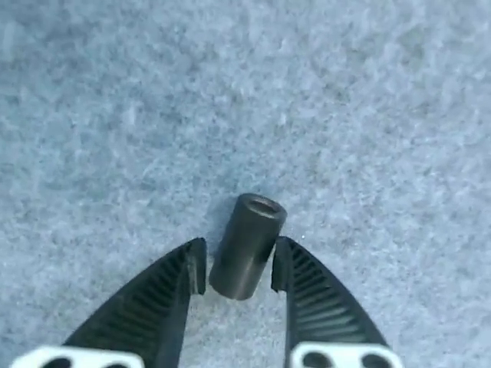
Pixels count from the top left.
The length of the dark sleeve is about 0.04 metres.
